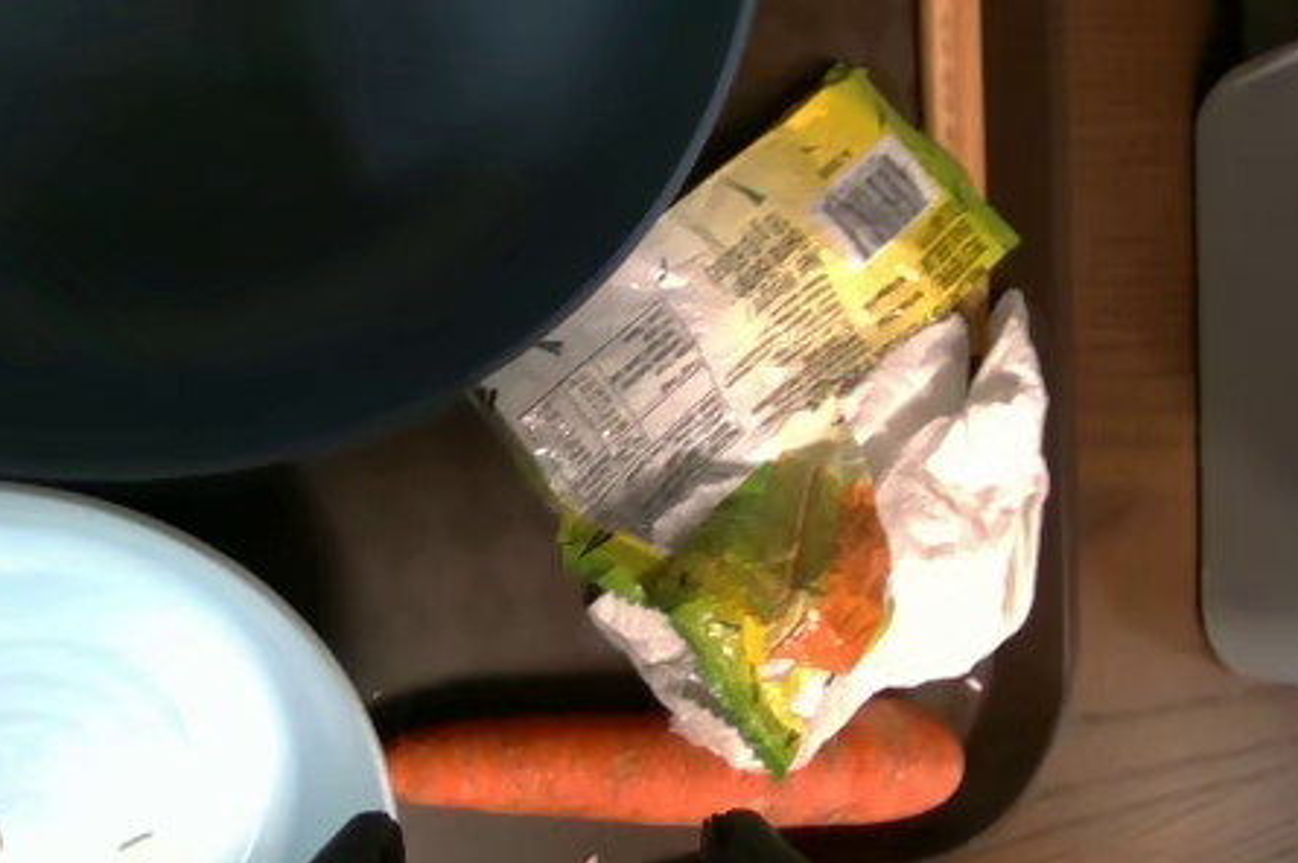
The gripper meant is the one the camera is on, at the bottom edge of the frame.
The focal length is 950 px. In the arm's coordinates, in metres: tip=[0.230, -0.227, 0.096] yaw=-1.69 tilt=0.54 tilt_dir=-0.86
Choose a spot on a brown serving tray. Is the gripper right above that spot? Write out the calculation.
Brown serving tray: pixel (395, 535)
Going straight down, the gripper lands at: (361, 659)
Offset right in the image: about 0.007 m
Offset up in the image: about 0.025 m
Image right, in the arm's axes = (cos(yaw), sin(yaw)) = (cos(-1.69), sin(-1.69)) = (-0.119, -0.993)
Image up, in the arm's axes = (-sin(yaw), cos(yaw)) = (0.993, -0.119)
Move = offset right * image right + offset up * image up = 0.007 * (-0.119, -0.993) + 0.025 * (0.993, -0.119) = (0.024, -0.010) m
Target = tip + move = (0.230, -0.227) + (0.024, -0.010) = (0.254, -0.237) m
Distance to move = sqrt(0.024^2 + (-0.010)^2) = 0.026 m
Lined up (within 0.02 m)? 0.026 >= 0.02, so no
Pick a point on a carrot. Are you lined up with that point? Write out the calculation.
Carrot: pixel (590, 768)
Going straight down, the gripper lands at: (361, 659)
Offset right in the image: about 0.043 m
Offset up in the image: about -0.021 m
Image right, in the arm's axes = (cos(yaw), sin(yaw)) = (cos(-1.69), sin(-1.69)) = (-0.119, -0.993)
Image up, in the arm's axes = (-sin(yaw), cos(yaw)) = (0.993, -0.119)
Move = offset right * image right + offset up * image up = 0.043 * (-0.119, -0.993) + (-0.021) * (0.993, -0.119) = (-0.026, -0.040) m
Target = tip + move = (0.230, -0.227) + (-0.026, -0.040) = (0.204, -0.267) m
Distance to move = sqrt((-0.026)^2 + (-0.040)^2) = 0.048 m
Lined up (within 0.02 m)? 0.048 >= 0.02, so no
